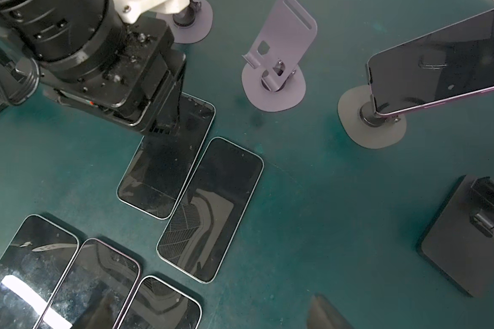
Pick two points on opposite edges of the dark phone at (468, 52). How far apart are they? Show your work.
Actual size ≈ 7.0 cm
Edge pixels: (460, 21), (480, 93)
Size in pixels = √((480 − 460)² + (93 − 21)²) = 75 px
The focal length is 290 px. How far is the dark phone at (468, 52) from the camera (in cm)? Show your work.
Depth = focal length × actual size ÷ size in pixels = 290 × 7.0 ÷ 75 = 27.1 cm
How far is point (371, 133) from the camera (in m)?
0.358
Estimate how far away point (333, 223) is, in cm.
32.4
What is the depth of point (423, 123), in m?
0.364
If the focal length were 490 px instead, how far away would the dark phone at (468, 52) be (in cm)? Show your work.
Depth = focal length × actual size ÷ size in pixels = 490 × 7.0 ÷ 75 = 45.7 cm
